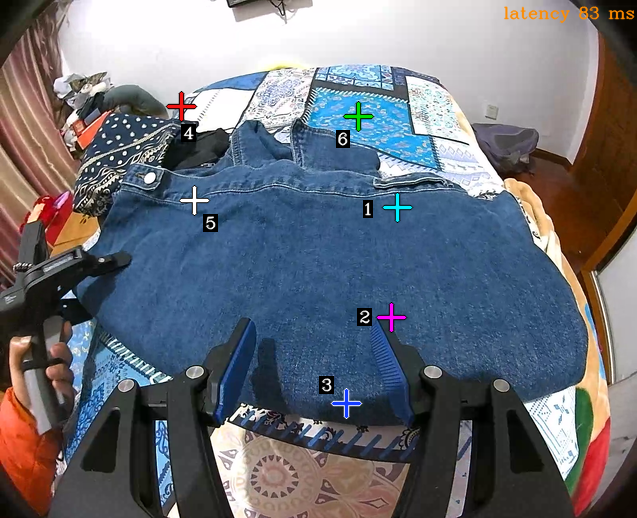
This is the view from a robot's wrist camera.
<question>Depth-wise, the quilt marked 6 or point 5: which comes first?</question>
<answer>Point 5.</answer>
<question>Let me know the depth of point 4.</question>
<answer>About 50.3 centimeters.</answer>
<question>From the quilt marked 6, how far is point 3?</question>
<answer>About 50.9 centimeters.</answer>
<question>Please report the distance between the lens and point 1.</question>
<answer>About 19.9 centimeters.</answer>
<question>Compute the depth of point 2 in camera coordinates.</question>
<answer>About 13.4 centimeters.</answer>
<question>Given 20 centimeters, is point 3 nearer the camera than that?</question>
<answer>Yep.</answer>
